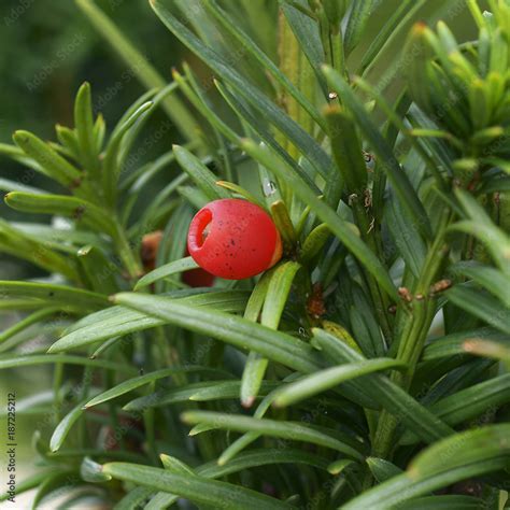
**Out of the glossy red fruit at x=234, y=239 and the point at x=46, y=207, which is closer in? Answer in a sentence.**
I'd say the glossy red fruit at x=234, y=239.

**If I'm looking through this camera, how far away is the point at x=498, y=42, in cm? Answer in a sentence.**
That's 13.1 cm.

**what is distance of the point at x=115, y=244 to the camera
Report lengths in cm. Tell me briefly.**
Looks like 19.2 cm.

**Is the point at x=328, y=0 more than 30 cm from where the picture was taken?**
No.

